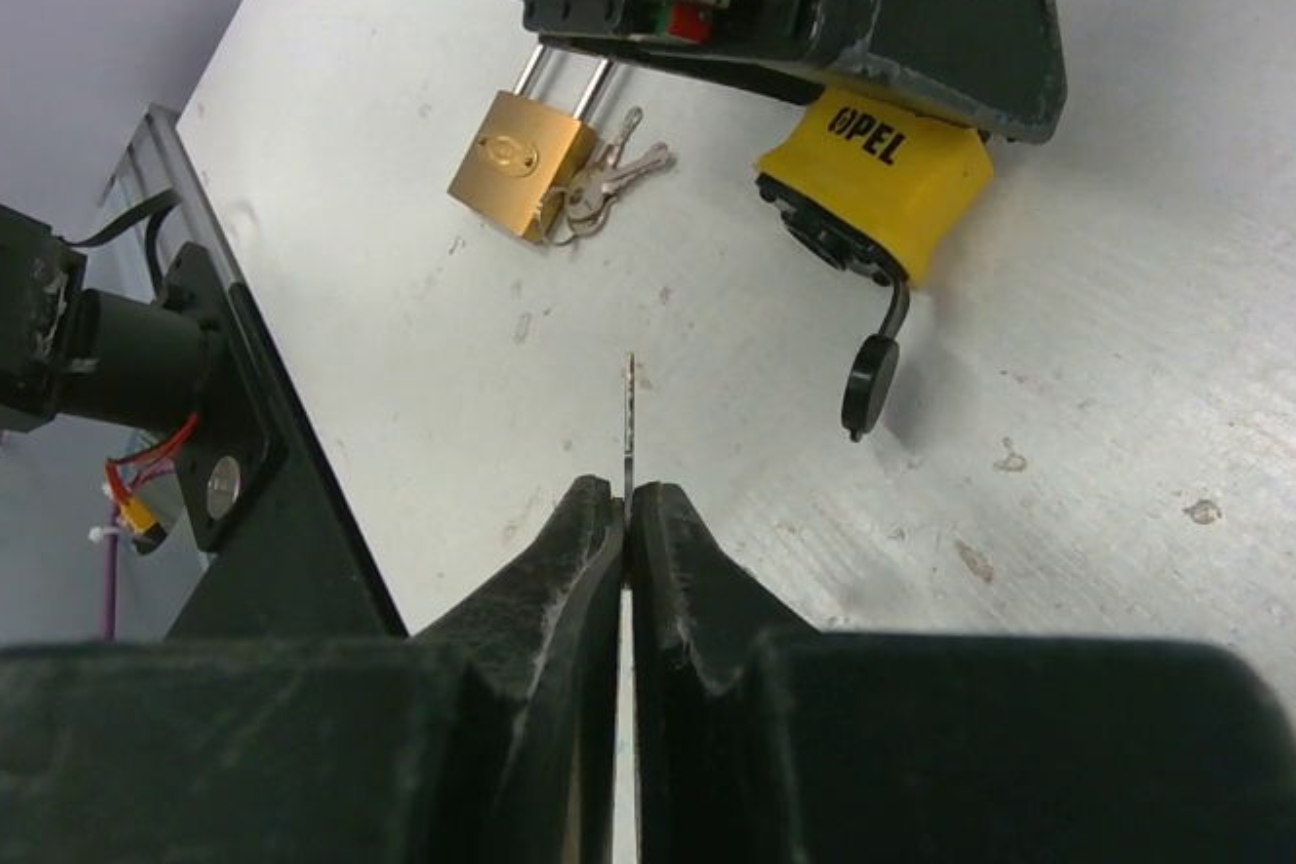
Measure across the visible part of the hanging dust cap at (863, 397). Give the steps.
True span ≈ 2.5 cm
Endpoints: (850, 438), (884, 336)
Span in pixels = √((884 - 850)² + (438 - 336)²) = 108 px
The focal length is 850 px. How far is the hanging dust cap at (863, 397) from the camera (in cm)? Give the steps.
Distance = focal length × true span / span in pixels = 850 × 2.5 / 108 = 19.7 cm
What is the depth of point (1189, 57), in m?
0.18
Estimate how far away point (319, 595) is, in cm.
33.5
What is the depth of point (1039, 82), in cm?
16.9
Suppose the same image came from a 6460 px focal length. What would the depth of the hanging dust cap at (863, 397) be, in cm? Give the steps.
Distance = focal length × true span / span in pixels = 6460 × 2.5 / 108 = 149.5 cm
